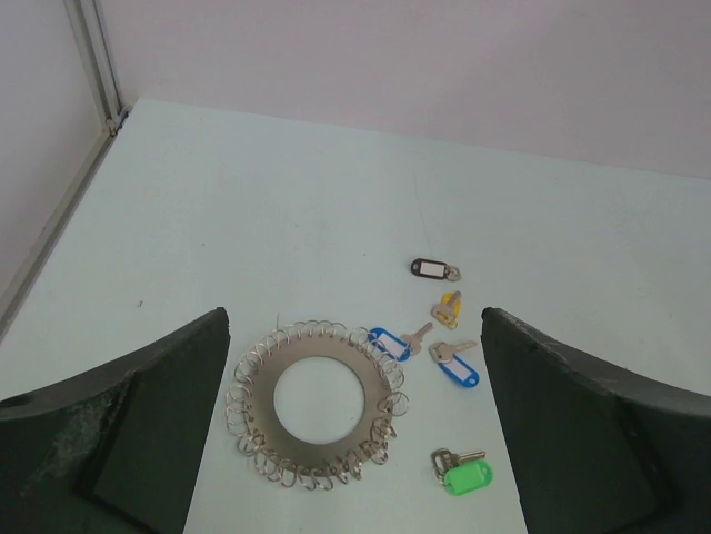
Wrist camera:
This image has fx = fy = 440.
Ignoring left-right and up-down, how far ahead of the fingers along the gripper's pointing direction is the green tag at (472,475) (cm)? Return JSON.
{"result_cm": 2.1}
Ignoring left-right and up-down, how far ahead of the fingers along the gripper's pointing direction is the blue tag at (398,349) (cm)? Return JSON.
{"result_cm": 14.3}
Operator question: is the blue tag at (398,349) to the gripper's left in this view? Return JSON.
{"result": false}
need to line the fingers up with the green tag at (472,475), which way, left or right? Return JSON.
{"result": "right"}
